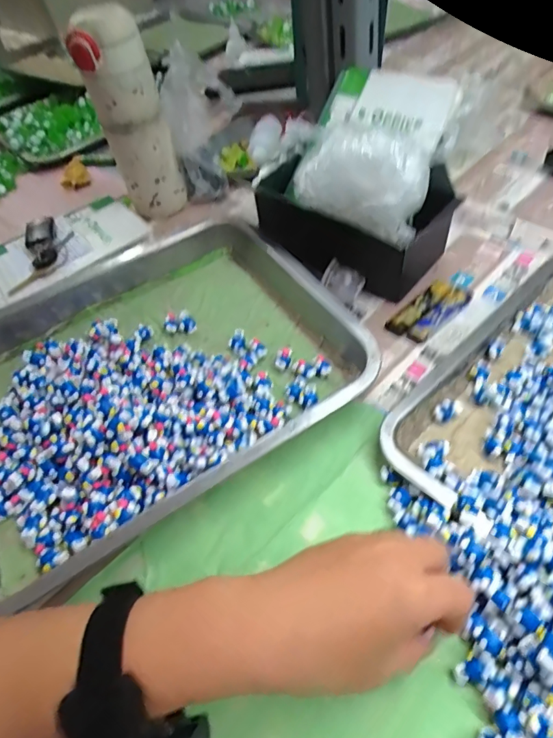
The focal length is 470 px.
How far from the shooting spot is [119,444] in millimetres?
352

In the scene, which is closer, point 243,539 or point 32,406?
point 243,539

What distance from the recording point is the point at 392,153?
0.377 meters

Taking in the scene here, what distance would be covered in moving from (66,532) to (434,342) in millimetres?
342

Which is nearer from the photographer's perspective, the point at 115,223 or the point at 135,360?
the point at 135,360

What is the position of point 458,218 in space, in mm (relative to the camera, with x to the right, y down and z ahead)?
(210, -172, 547)

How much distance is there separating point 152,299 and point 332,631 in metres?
0.355

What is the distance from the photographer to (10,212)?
658 mm

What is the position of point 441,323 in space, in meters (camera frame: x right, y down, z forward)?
(0.153, -0.042, 0.439)

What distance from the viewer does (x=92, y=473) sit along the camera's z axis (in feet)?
1.148

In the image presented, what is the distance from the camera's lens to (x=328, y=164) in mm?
409

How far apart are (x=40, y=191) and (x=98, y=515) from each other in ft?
1.836

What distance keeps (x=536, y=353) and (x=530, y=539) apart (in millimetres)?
181

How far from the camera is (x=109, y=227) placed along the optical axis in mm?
551

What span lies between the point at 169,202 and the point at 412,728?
0.546 m

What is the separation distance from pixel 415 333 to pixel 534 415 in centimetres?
12.3

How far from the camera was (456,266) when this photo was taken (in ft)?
1.641

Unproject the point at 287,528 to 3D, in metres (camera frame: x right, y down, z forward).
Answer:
(0.008, 0.115, 0.341)

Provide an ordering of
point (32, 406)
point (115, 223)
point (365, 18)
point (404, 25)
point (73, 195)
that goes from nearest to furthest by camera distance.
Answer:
1. point (32, 406)
2. point (365, 18)
3. point (115, 223)
4. point (73, 195)
5. point (404, 25)

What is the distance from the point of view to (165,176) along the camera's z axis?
1.791 ft

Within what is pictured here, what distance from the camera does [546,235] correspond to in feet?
1.677

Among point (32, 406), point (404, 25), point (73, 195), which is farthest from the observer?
point (404, 25)

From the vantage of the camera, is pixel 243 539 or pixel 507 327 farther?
pixel 507 327
